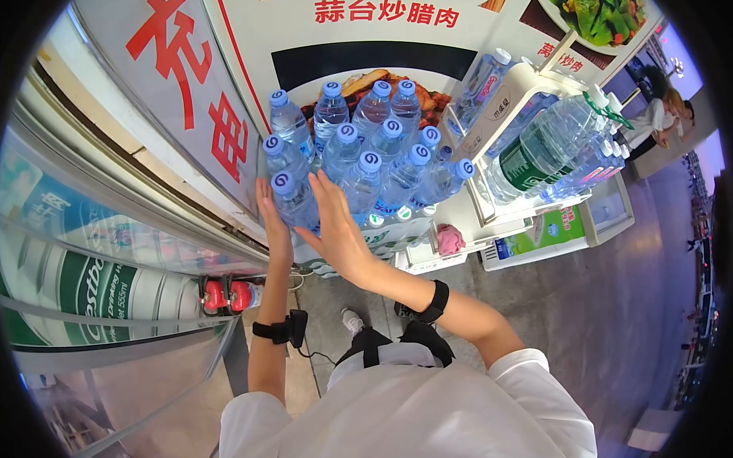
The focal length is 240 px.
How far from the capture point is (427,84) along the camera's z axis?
42.4 cm

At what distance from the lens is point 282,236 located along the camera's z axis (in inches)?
14.57

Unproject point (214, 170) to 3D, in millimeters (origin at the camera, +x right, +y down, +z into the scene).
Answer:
(-184, -72, 246)

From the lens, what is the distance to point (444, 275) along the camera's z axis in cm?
149.2

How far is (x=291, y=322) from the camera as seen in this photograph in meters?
0.38

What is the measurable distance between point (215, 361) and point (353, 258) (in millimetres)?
1441

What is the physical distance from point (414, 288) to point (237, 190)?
0.30m

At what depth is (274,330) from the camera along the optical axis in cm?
35.0

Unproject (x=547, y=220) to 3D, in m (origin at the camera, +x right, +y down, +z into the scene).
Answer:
(0.776, -0.040, 0.825)

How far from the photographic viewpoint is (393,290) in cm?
32.2

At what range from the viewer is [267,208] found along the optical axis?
0.36 m

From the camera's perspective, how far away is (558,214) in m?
0.77

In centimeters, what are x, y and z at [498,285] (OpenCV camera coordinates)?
(95.7, 40.4, 153.0)

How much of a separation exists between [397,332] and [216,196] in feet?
4.35

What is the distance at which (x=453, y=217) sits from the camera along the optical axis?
77.2 cm

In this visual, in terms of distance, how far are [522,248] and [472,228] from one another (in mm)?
539

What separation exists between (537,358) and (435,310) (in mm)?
160
